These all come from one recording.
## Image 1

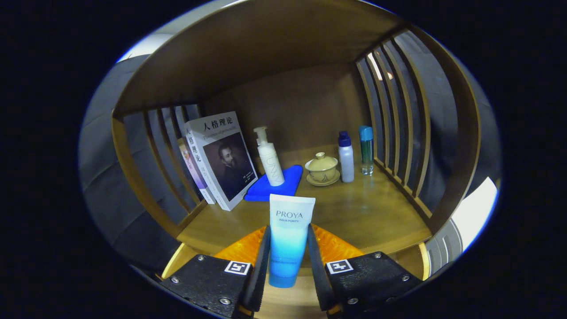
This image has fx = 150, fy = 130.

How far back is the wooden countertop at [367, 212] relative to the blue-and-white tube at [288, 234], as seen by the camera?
Around 0.108 meters deeper.
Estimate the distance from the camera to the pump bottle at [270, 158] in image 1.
I'd estimate 0.376 meters.
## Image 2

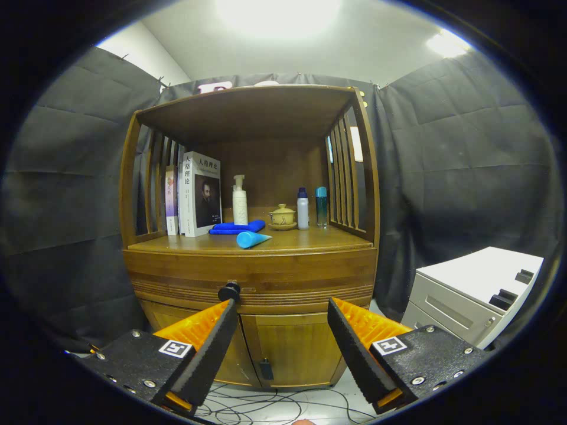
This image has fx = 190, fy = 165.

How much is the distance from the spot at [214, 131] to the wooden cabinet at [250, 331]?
About 0.658 meters apart.
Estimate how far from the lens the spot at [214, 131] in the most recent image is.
Close to 0.557 meters.
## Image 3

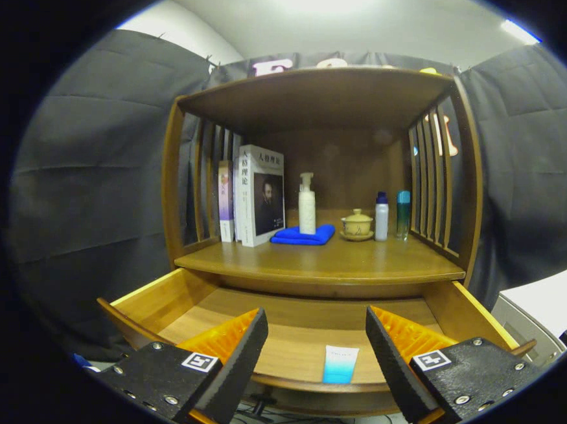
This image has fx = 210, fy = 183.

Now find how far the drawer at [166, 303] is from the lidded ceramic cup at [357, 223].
It's about 0.469 meters.
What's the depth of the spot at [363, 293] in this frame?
Roughly 0.388 meters.
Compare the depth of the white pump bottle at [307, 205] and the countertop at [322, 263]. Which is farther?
The white pump bottle is further away.
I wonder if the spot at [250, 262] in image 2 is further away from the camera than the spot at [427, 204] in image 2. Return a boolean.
false
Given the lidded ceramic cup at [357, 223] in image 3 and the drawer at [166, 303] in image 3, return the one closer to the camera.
Should be the drawer.
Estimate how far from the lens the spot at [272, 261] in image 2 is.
About 0.325 meters.
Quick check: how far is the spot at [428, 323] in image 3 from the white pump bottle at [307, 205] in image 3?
Roughly 0.431 meters in a straight line.
